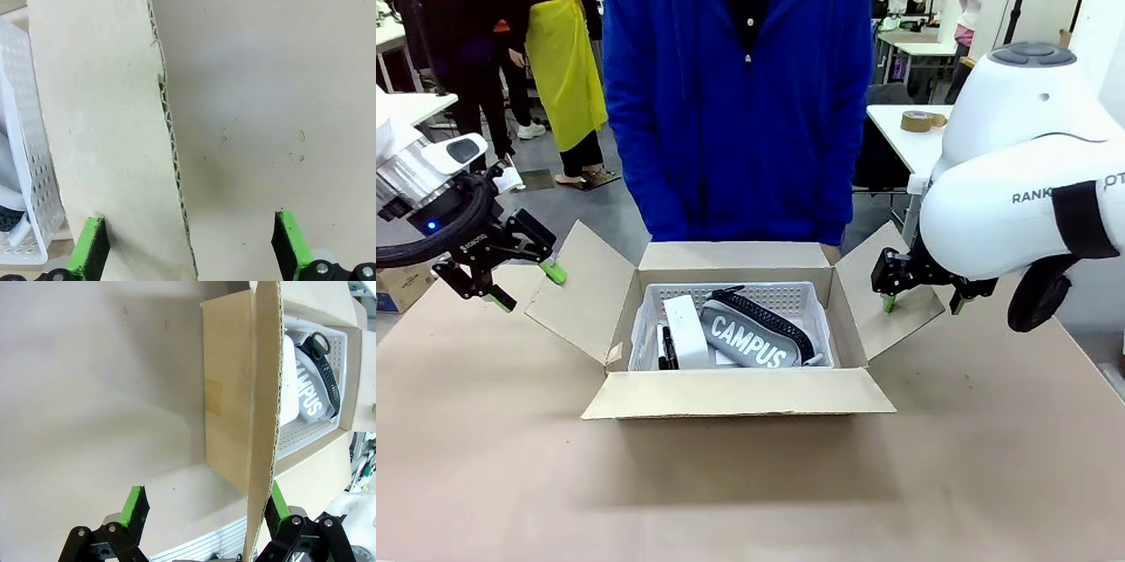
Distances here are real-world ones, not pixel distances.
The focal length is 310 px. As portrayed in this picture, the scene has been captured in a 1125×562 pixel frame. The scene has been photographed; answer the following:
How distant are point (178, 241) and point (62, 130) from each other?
8.1 cm

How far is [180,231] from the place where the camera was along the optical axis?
0.116 m

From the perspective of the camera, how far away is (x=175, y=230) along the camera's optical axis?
11.7 centimetres

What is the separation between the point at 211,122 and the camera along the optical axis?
0.289 m

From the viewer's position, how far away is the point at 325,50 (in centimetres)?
27.9

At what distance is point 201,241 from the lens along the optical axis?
30.5 cm

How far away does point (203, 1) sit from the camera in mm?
271

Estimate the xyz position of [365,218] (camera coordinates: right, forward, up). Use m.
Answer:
(0.201, 0.307, -0.088)

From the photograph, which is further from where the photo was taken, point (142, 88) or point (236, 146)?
point (236, 146)

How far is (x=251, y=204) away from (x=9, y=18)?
307mm

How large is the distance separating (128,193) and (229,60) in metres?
0.192

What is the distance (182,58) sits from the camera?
27.9 cm

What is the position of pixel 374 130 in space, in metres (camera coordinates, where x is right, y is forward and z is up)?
(0.198, 0.292, 0.010)

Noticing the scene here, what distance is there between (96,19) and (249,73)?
19.3 cm

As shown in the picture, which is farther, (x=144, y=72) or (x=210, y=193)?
(x=210, y=193)

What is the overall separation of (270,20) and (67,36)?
206mm

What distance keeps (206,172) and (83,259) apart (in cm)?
19.4

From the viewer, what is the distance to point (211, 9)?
27.2 centimetres

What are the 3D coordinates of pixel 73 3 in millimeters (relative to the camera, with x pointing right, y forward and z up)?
(-50, 122, 60)

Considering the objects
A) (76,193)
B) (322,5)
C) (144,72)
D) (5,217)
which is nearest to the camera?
(144,72)

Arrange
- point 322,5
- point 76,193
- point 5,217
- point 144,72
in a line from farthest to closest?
1. point 322,5
2. point 5,217
3. point 76,193
4. point 144,72

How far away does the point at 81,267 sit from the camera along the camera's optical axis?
0.348 feet

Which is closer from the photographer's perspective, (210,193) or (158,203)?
(158,203)
